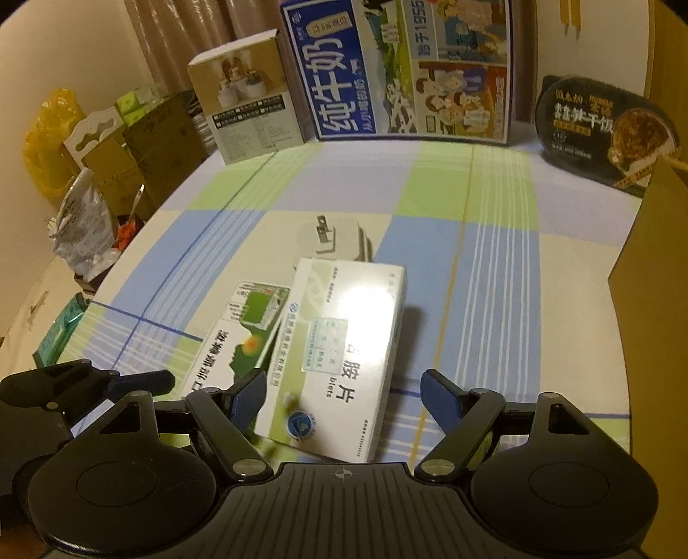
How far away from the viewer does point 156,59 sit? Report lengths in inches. 44.1 in
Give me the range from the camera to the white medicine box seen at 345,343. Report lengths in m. 0.184 m
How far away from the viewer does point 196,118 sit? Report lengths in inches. 42.4 in
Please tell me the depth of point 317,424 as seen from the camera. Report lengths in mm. 172 mm
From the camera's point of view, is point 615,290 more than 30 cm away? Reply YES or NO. NO
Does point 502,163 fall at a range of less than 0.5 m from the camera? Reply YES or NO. YES
